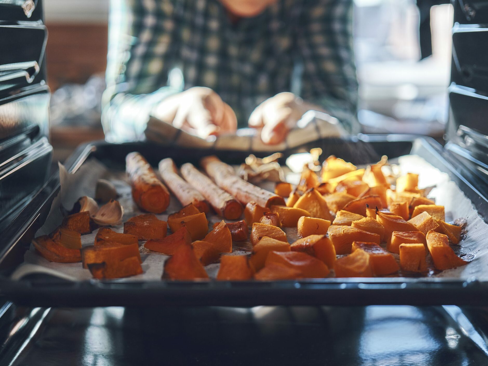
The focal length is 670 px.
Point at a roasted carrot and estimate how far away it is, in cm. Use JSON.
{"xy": [238, 183], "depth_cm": 72.9}
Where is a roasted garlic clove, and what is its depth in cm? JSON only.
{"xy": [108, 214], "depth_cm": 66.9}
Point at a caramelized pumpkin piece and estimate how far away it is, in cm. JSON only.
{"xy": [299, 263], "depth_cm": 54.3}
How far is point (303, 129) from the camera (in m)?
0.87
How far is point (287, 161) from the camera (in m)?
0.86
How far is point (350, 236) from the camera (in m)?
0.60
